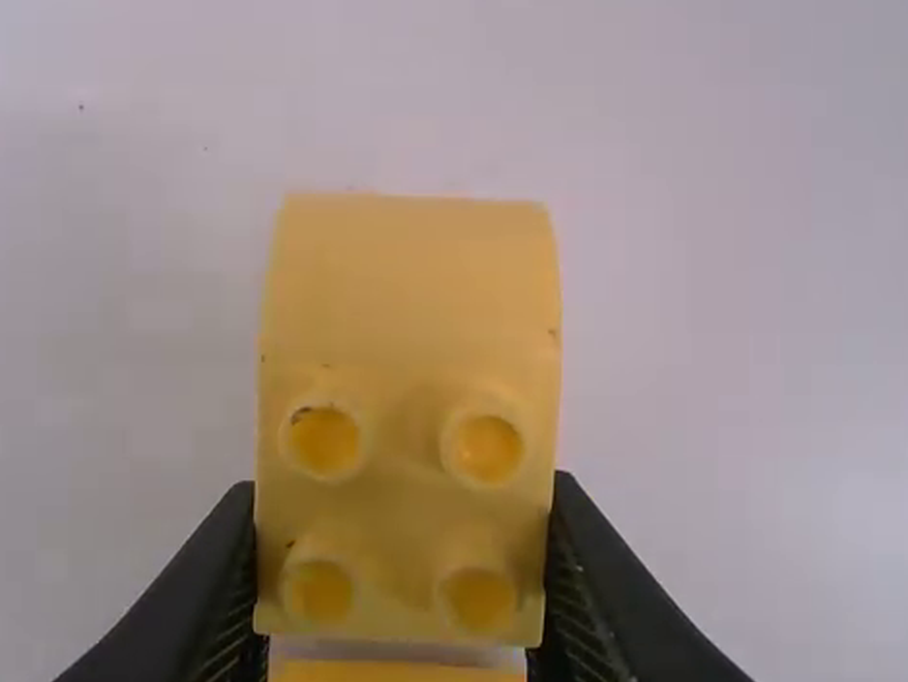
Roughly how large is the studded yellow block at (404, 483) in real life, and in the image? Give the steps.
Real size ≈ 4.6 cm
Edge pixels: (397, 638), (417, 199)
Size in pixels = √((417 − 397)² + (638 − 199)²) = 439 px
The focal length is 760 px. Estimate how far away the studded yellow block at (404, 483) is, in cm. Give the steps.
Depth = focal length × real size / size in pixels = 760 × 4.6 / 439 = 8.0 cm
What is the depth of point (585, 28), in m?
0.161
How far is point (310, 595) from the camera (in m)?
0.078
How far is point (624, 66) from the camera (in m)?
0.162
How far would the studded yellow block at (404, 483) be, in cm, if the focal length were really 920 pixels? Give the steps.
Depth = focal length × real size / size in pixels = 920 × 4.6 / 439 = 9.6 cm
